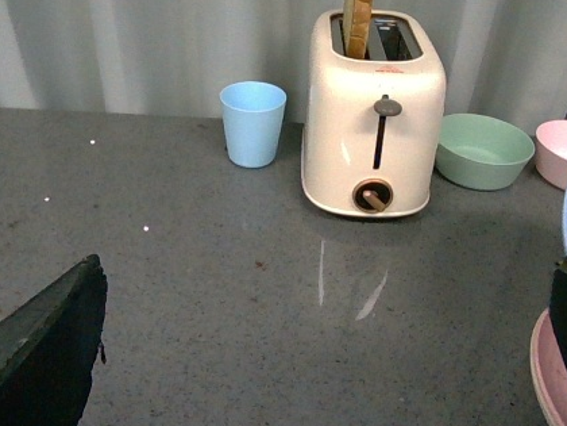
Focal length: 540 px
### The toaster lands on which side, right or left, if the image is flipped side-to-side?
Left.

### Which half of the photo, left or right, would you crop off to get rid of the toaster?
Right.

